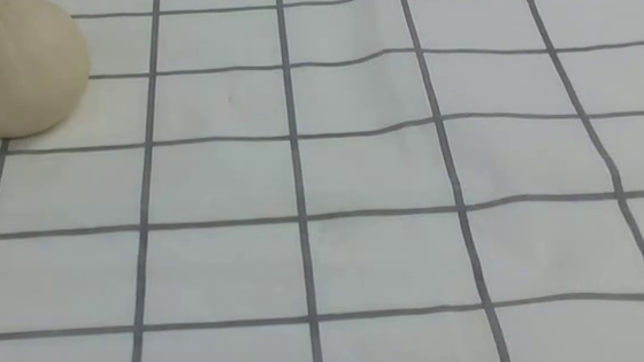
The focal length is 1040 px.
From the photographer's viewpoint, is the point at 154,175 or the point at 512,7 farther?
the point at 512,7

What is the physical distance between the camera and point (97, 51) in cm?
38.2

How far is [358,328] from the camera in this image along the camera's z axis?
28.2cm

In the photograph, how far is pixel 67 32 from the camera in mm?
338

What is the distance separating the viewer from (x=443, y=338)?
279mm

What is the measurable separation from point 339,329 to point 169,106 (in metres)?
0.116

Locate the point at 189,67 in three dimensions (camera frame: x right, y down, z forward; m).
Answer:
(-0.048, -0.041, 0.374)

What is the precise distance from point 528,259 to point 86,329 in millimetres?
126

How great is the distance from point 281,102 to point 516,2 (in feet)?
0.348

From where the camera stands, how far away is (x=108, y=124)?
1.148ft

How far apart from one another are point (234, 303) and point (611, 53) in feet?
0.567

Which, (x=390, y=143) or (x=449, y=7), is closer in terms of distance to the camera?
(x=390, y=143)

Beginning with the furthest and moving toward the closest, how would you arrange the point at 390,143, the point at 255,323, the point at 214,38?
the point at 214,38 > the point at 390,143 > the point at 255,323

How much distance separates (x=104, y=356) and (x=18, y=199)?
0.237 feet

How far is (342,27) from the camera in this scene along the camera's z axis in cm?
39.2

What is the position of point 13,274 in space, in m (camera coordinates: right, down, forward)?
(-0.090, 0.027, 0.297)

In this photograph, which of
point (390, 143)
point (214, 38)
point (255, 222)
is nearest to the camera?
point (255, 222)

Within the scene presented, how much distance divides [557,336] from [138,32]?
19.8 cm

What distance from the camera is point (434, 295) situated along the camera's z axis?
0.290 m

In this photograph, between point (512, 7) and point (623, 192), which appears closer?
point (623, 192)

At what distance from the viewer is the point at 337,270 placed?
298 millimetres

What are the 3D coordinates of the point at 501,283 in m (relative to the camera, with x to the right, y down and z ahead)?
(0.050, 0.029, 0.294)

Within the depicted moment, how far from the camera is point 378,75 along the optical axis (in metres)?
0.369
